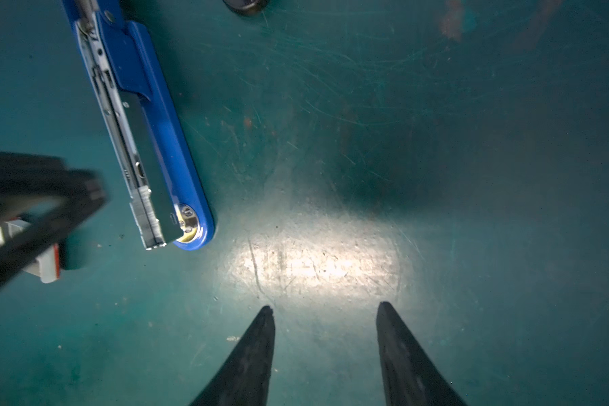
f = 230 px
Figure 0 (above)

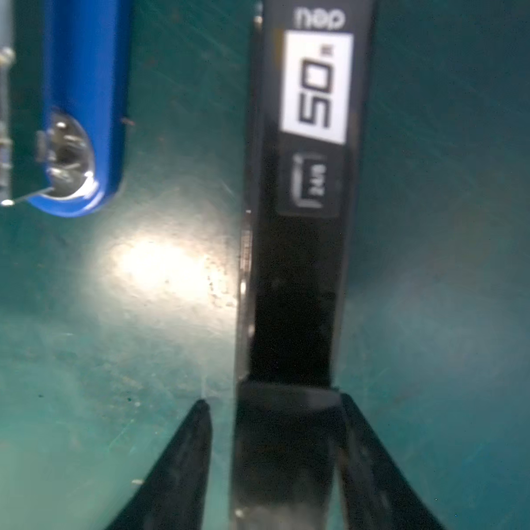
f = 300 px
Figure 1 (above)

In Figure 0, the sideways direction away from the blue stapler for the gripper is right.
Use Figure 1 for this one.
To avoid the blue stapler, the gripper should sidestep right.
